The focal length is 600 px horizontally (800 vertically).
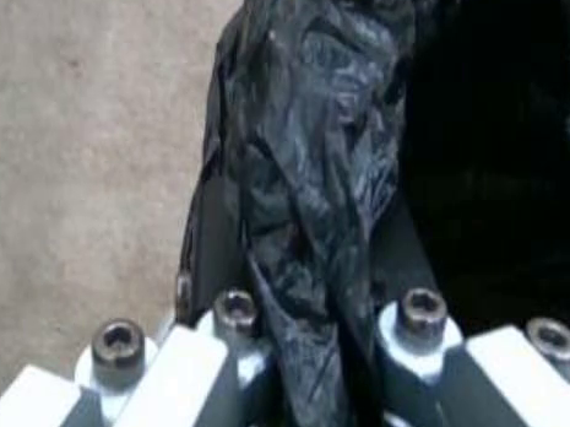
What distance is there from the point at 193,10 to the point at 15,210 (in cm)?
38.6

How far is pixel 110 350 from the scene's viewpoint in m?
0.091

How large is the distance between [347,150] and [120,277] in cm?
46.4

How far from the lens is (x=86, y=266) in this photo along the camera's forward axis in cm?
53.0

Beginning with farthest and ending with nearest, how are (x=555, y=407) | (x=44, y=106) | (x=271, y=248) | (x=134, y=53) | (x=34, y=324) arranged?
(x=134, y=53) > (x=44, y=106) > (x=34, y=324) > (x=271, y=248) > (x=555, y=407)

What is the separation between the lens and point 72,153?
1.950ft

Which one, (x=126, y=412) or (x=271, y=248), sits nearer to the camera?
(x=126, y=412)

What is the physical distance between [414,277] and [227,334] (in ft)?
0.109

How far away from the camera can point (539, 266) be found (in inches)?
8.50

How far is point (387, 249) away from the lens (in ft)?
0.357

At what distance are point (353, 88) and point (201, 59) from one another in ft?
2.246

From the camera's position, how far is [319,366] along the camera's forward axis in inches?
3.76

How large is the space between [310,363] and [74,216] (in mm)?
502

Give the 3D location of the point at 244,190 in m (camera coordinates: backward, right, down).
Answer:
(-0.107, -0.007, -0.003)

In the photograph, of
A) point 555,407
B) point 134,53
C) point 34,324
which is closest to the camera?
point 555,407

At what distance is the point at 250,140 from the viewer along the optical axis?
0.109 m

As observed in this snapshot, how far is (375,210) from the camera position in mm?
108

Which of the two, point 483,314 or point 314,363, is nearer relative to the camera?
point 314,363

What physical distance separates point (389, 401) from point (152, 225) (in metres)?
0.513

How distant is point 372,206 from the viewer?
107mm

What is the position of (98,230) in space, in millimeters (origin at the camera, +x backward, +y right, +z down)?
(-558, -176, 12)

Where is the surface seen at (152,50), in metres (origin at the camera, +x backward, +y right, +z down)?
(-0.742, -0.167, -0.154)
